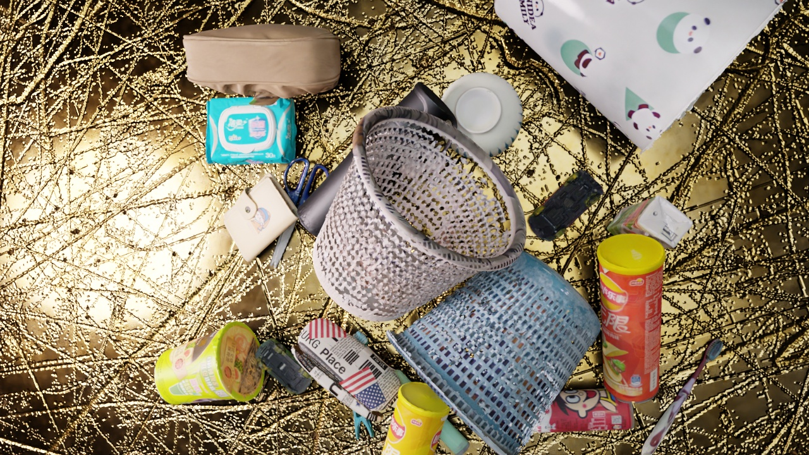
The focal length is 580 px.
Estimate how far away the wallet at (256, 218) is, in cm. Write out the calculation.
Opposite edges: (232, 240), (287, 194)
True size ≈ 10.3 cm
Apparent size = √((287 - 232)² + (240 - 194)²) = 72 px
Depth = focal length · true size / apparent size = 580 · 10.3 / 72 = 83.0 cm
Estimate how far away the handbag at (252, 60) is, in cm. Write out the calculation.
Opposite edges: (186, 62), (340, 62)
True size ≈ 20.7 cm
Apparent size = 340 - 186 = 154 px
Depth = focal length · true size / apparent size = 580 · 20.7 / 154 = 78.0 cm
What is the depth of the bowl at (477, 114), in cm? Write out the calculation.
Opposite edges: (450, 83), (515, 139)
True size ≈ 11.3 cm
Apparent size = √((515 - 450)² + (139 - 83)²) = 86 px
Depth = focal length · true size / apparent size = 580 · 11.3 / 86 = 76.2 cm
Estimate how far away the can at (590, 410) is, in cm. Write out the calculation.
Opposite edges: (538, 423), (633, 419)
True size ≈ 12.6 cm
Apparent size = √((633 - 538)² + (423 - 419)²) = 95 px
Depth = focal length · true size / apparent size = 580 · 12.6 / 95 = 76.9 cm
